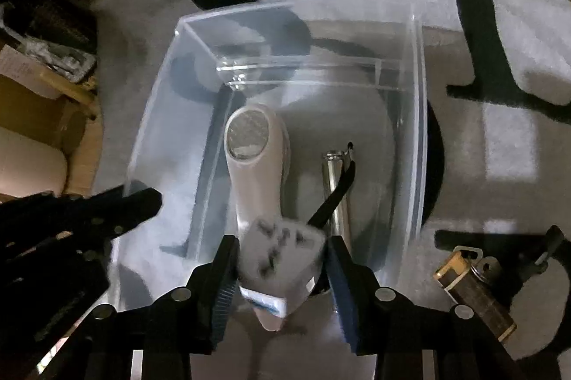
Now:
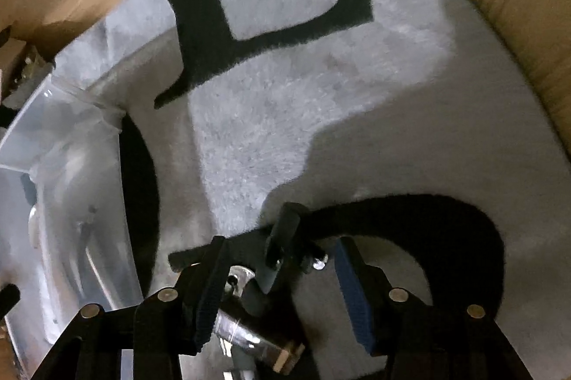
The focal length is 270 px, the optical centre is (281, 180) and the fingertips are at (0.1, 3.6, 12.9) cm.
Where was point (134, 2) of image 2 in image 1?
out of view
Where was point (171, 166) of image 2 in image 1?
[461, 154]
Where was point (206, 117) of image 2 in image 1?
[496, 132]
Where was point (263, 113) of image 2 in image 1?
[534, 156]
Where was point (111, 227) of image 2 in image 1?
[363, 172]
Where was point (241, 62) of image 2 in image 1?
[523, 107]
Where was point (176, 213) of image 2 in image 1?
[456, 196]
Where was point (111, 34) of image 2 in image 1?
out of view
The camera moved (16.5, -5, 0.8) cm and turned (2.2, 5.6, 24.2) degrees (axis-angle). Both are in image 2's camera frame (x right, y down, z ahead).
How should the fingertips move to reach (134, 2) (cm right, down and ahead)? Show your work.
In image 1: out of view, so can't triangulate
Depth ≈ 18.6 cm
Right of the camera ≈ -14.0 cm
Down from the camera ≈ -16.9 cm
Offset = (right, down, depth) − fingertips = (-14.0, -16.9, 18.6) − (0.1, 3.6, 12.9) = (-14.1, -20.5, 5.7) cm
Between the fingers? no
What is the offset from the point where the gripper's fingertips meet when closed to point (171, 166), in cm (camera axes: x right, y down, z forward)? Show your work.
In image 1: (461, 154)
Lens distortion: too large to triangulate
Depth ≈ 16.3 cm
Right of the camera ≈ -7.1 cm
Down from the camera ≈ -0.9 cm
Offset = (right, down, depth) − fingertips = (-7.1, -0.9, 16.3) − (0.1, 3.6, 12.9) = (-7.2, -4.5, 3.4) cm
Between the fingers? no
